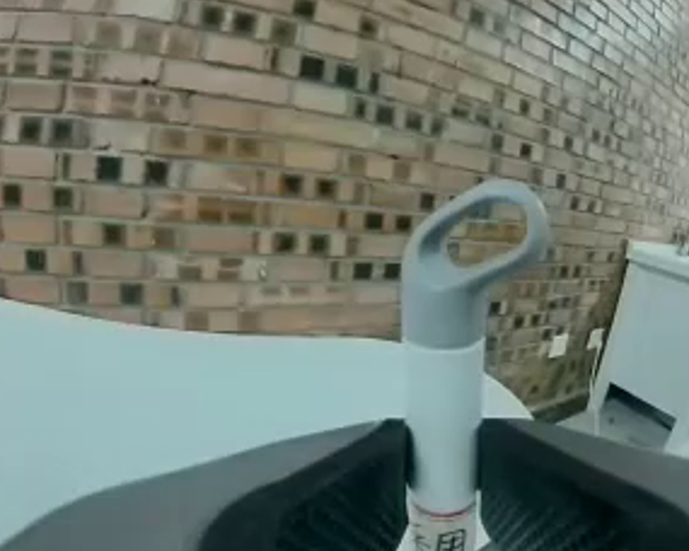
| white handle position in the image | (443, 431) |
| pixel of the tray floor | Not found. |
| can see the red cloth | Nope. |
